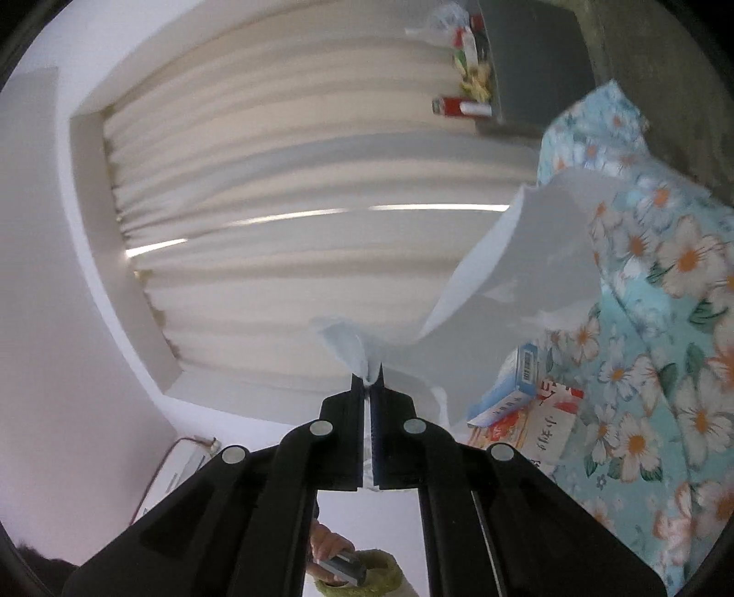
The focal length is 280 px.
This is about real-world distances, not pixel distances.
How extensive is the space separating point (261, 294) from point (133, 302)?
1.048 meters

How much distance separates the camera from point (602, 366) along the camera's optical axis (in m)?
0.207

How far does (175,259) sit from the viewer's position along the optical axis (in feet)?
4.433

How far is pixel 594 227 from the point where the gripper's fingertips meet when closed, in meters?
0.296

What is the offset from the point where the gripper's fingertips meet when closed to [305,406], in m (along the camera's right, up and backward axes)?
(-0.354, -0.576, -1.449)

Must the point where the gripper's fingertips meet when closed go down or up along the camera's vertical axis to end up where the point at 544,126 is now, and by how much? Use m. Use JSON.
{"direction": "up", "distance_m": 0.580}

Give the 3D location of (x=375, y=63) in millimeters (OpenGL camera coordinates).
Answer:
(43, 982, -845)

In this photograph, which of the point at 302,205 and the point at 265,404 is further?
the point at 265,404

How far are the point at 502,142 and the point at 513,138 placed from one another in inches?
2.12

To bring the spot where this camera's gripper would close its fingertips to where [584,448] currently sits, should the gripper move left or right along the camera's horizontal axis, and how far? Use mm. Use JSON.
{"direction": "right", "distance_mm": 243}

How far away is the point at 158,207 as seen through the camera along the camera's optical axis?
1.186 m

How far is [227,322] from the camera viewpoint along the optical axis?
1.550 metres

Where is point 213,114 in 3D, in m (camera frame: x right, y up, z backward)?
(-0.712, 0.892, -0.965)

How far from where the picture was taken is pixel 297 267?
4.260 feet

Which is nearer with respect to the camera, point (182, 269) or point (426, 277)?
point (426, 277)

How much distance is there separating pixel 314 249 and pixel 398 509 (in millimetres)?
1649

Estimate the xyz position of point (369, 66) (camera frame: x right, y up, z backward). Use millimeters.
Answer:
(22, 969, -854)

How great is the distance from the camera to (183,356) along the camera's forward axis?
181.4 centimetres

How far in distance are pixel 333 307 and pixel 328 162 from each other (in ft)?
2.267

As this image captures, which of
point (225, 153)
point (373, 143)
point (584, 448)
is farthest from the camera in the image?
point (225, 153)

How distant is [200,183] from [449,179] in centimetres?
113.1

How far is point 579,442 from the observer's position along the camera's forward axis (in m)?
0.224

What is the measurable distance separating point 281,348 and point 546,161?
1541 mm

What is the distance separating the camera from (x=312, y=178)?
105.0cm

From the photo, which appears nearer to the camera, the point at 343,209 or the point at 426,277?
the point at 343,209

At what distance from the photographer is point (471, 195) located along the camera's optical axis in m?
0.974

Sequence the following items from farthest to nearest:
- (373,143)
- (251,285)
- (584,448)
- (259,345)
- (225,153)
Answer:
(259,345), (251,285), (225,153), (373,143), (584,448)
